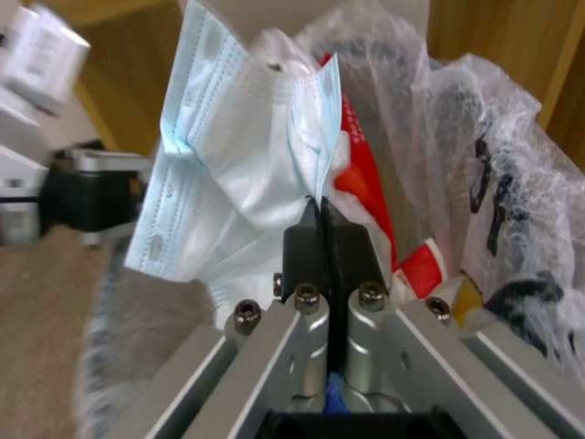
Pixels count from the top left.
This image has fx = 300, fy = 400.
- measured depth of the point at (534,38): 16.5 in.
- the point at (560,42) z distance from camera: 15.0 in.
